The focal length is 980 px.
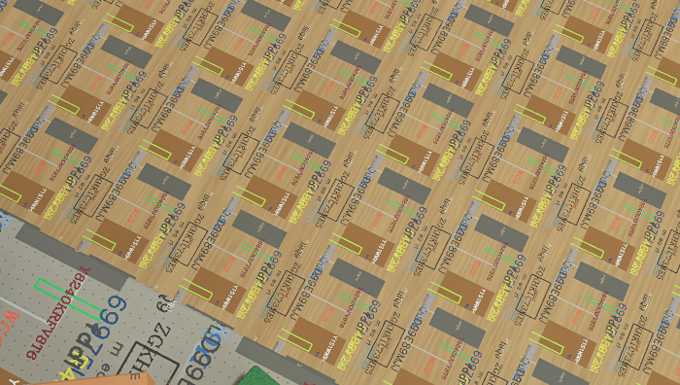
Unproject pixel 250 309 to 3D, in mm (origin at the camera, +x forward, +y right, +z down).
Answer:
(1394, -128, 167)

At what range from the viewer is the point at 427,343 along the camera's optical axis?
1.39 m

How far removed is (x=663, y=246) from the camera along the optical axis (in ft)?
4.78

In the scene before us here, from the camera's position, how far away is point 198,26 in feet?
5.08

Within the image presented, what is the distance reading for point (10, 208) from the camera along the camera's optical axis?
56.24 inches

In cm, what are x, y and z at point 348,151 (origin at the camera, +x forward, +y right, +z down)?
(148.6, 1.3, -6.3)

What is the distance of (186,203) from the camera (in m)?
1.44

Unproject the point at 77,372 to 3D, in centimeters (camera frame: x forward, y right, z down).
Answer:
(72.9, -19.6, 13.5)

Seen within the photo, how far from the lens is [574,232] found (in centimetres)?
145.8

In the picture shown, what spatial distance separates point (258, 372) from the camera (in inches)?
27.68

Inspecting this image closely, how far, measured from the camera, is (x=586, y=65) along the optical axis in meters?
1.56

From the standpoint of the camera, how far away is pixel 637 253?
4.764 ft
